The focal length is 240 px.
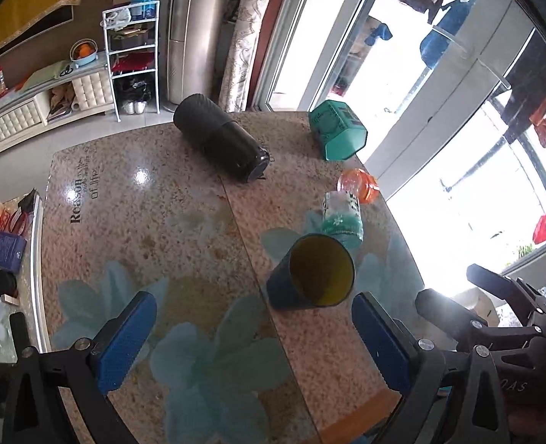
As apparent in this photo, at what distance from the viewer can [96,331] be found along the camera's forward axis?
0.217m

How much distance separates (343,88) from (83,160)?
1.975m

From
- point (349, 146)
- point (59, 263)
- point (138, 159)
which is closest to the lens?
point (59, 263)

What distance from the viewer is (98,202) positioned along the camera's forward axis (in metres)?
0.296

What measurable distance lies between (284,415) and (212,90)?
5.987 ft

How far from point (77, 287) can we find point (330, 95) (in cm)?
215.6

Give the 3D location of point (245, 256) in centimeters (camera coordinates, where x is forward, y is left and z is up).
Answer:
(33.0, 3.9, -4.9)

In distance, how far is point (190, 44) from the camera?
1.061 m

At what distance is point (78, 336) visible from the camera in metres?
0.203

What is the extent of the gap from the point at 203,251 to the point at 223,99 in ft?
4.885

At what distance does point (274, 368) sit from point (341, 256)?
0.172 meters

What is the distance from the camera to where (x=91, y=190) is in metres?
0.300

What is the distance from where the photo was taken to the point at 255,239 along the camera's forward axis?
0.346 metres

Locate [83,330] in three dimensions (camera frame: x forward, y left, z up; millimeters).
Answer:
(210, 250, -144)

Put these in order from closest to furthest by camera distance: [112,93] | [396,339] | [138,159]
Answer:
[396,339] < [138,159] < [112,93]

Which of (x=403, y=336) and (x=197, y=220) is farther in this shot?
(x=197, y=220)

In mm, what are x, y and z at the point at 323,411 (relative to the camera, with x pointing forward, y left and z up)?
(250, -77, -269)

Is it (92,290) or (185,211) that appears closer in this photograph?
(92,290)

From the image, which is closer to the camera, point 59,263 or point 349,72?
point 59,263

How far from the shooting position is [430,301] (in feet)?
0.376

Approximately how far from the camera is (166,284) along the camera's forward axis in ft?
0.915

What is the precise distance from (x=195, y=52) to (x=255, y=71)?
0.445 meters

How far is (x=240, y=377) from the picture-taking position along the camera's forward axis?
250mm
